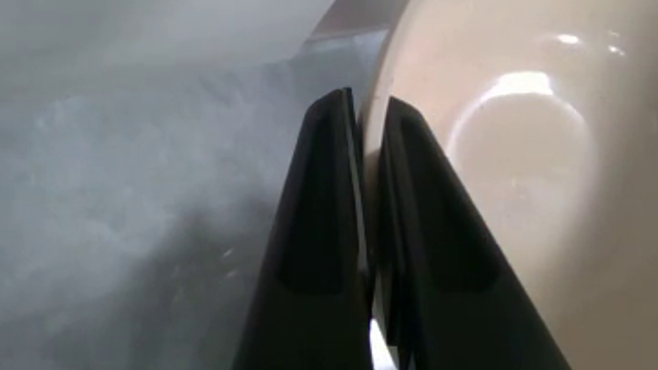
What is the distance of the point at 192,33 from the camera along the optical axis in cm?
52.9

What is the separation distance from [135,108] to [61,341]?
29.2 cm

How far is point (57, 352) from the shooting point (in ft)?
2.353

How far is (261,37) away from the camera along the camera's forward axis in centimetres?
60.4

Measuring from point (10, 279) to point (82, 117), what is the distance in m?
0.205

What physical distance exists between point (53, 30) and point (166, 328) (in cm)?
43.6

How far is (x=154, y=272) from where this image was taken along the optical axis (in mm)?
744

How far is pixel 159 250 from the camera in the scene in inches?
29.23

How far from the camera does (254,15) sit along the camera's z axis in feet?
1.697

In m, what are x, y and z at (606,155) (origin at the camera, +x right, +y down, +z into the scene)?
(0.081, -0.009, 0.174)

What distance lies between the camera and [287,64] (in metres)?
0.771

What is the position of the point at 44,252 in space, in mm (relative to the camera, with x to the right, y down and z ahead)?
(-334, 79, 700)

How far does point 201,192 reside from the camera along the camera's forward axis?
2.468ft

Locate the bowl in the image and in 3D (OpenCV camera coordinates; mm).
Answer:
(649, 154), at (93, -9, 173)

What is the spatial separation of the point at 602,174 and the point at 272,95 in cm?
62.3
